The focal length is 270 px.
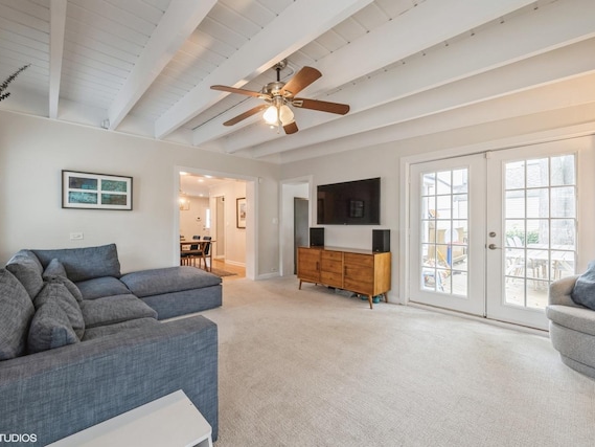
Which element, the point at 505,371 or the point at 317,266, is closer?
the point at 505,371

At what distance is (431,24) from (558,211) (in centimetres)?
248

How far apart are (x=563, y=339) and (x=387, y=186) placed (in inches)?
102

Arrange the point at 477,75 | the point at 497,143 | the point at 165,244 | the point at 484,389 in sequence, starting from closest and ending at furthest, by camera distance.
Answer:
the point at 484,389 → the point at 477,75 → the point at 497,143 → the point at 165,244

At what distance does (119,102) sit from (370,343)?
3.98 meters

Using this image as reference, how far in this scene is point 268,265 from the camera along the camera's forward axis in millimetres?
5913

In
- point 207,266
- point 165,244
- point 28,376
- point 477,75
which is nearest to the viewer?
point 28,376

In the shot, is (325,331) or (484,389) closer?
(484,389)

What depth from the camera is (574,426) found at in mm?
1725

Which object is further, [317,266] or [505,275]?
[317,266]

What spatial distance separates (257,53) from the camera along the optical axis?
223 cm

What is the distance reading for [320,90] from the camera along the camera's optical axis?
8.93ft

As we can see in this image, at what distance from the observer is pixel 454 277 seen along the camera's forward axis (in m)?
3.74

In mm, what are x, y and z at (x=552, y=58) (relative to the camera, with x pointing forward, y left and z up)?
(2440, -2170, 1410)

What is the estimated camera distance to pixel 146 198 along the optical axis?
13.9 feet

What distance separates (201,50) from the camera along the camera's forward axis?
2460mm

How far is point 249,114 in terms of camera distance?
284 cm

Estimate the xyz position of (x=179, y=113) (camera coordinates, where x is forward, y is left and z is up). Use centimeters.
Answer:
(351, 155, 143)

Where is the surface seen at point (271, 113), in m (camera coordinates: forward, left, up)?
(2.49, 0.24, 1.00)

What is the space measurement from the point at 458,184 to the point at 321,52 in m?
2.45

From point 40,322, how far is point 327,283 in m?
3.77

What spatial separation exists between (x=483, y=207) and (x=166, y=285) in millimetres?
4045

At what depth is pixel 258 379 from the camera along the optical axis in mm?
2097
